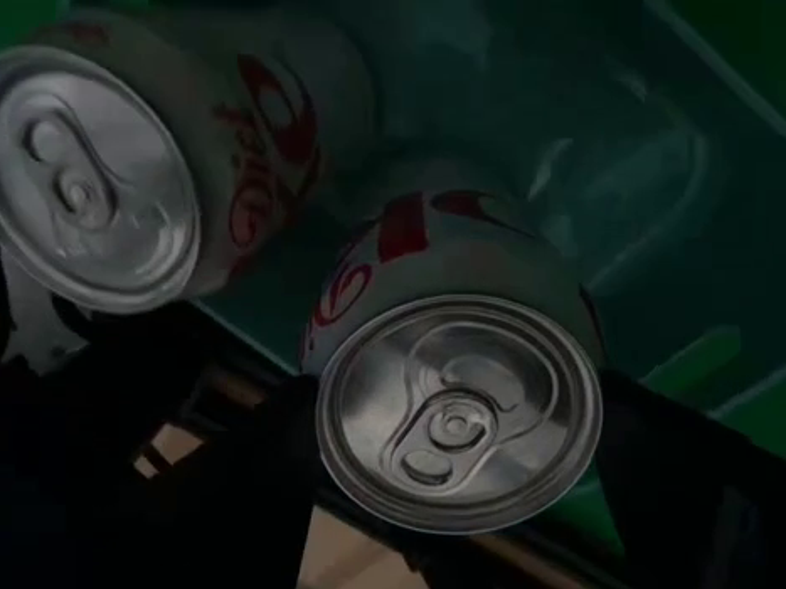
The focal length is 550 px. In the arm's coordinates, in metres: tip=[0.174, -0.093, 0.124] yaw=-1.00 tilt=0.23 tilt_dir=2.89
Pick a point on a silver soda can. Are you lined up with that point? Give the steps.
Silver soda can: pixel (159, 127)
Going straight down, the gripper lands at: (443, 403)
Error right in the image ~ -0.057 m
Error up in the image ~ 0.051 m
Image right, in the arm's axes = (cos(yaw), sin(yaw)) = (cos(-1.00), sin(-1.00)) = (0.540, -0.841)
Image up, in the arm's axes = (-sin(yaw), cos(yaw)) = (0.841, 0.540)
Move = error right * image right + error up * image up = -0.057 * (0.540, -0.841) + 0.051 * (0.841, 0.540) = (0.012, 0.075) m
Goal = tip + move = (0.174, -0.093) + (0.012, 0.075) = (0.186, -0.018) m
Length of the move = sqrt(0.012**2 + 0.075**2) = 0.076 m
Lined up (within 0.02 m)? 0.076 >= 0.02, so no
